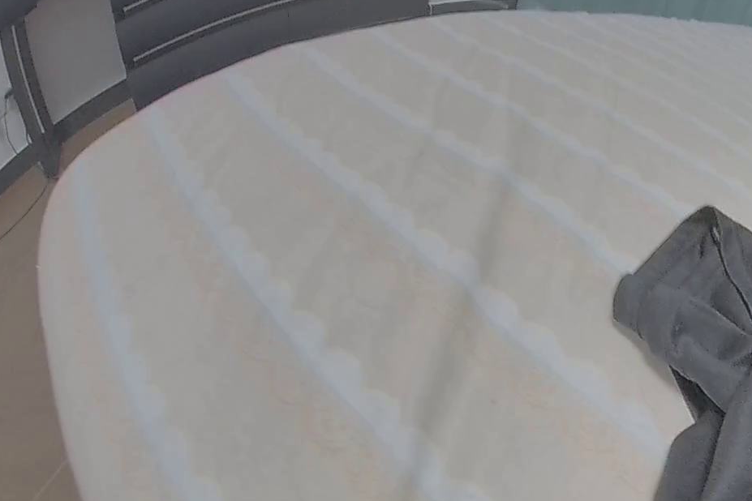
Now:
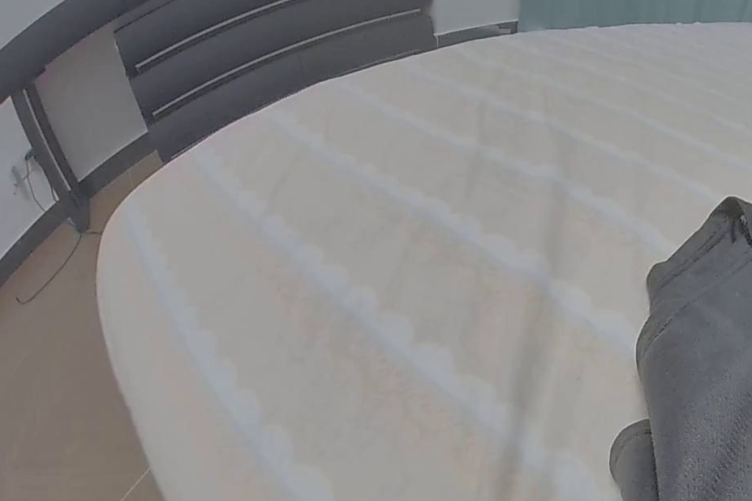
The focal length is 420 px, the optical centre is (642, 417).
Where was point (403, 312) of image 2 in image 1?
[318, 312]
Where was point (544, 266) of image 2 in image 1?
[475, 269]
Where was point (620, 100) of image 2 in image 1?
[593, 92]
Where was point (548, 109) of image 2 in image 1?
[514, 94]
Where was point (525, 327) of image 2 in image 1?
[443, 338]
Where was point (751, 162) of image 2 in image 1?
[722, 171]
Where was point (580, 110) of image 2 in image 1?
[547, 98]
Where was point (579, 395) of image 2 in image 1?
[492, 419]
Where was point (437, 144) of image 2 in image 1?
[388, 123]
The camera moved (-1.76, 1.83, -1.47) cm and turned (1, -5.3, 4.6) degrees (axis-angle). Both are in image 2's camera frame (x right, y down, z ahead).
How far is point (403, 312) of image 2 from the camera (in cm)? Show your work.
In image 1: (318, 312)
Lens distortion: too large to triangulate
Estimated depth ≈ 18.8 cm
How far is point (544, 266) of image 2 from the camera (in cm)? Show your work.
In image 1: (475, 269)
Lens distortion: too large to triangulate
Estimated depth ≈ 22.0 cm
